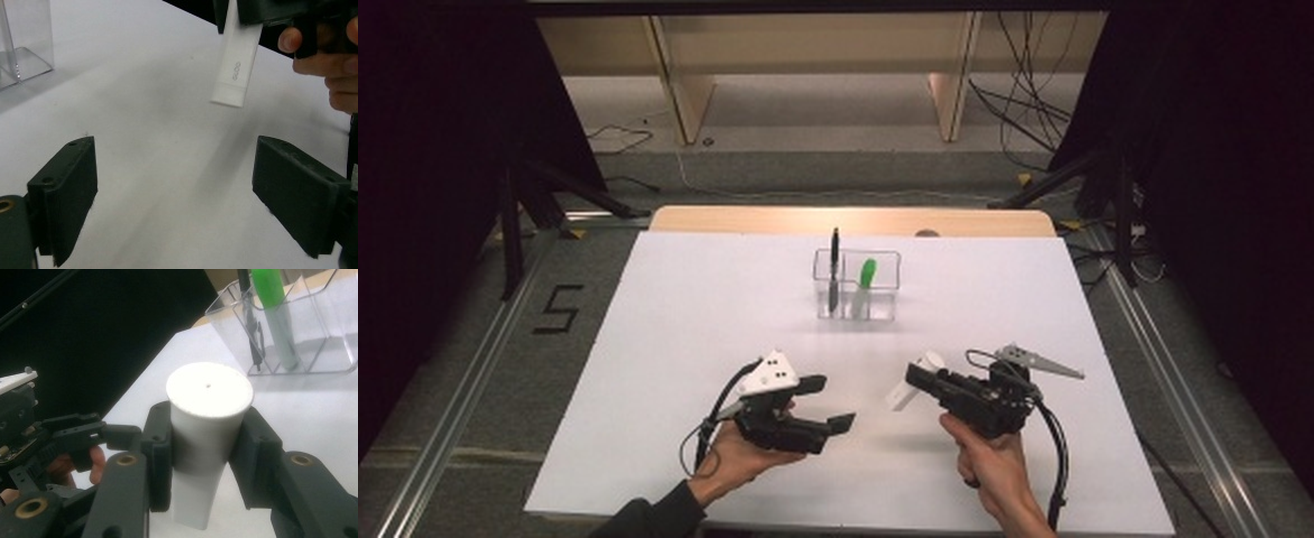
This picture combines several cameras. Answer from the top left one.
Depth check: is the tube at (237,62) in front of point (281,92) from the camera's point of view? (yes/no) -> yes
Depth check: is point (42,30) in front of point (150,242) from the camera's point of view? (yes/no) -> no
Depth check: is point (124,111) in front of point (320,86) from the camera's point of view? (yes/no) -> yes
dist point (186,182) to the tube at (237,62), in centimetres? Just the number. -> 10.0
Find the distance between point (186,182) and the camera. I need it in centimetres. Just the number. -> 20.1
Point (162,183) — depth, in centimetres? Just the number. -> 19.3
